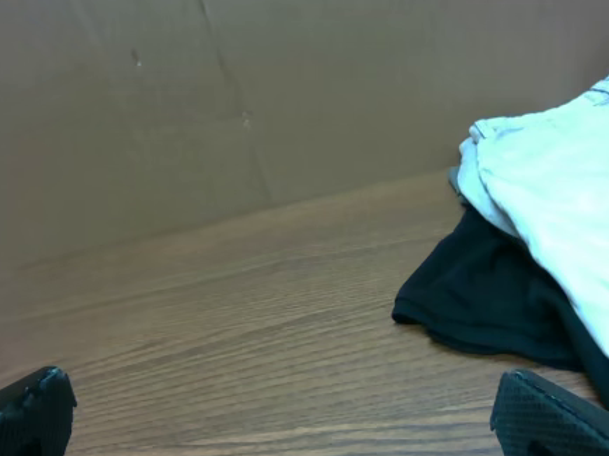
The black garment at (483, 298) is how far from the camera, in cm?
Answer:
34.2
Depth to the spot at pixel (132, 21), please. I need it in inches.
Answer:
20.5
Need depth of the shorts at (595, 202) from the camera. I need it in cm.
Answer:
33.2
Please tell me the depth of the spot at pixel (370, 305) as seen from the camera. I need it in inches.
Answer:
15.8
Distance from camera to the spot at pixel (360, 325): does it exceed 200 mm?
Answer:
yes
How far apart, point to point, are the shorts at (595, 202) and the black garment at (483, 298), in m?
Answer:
0.104
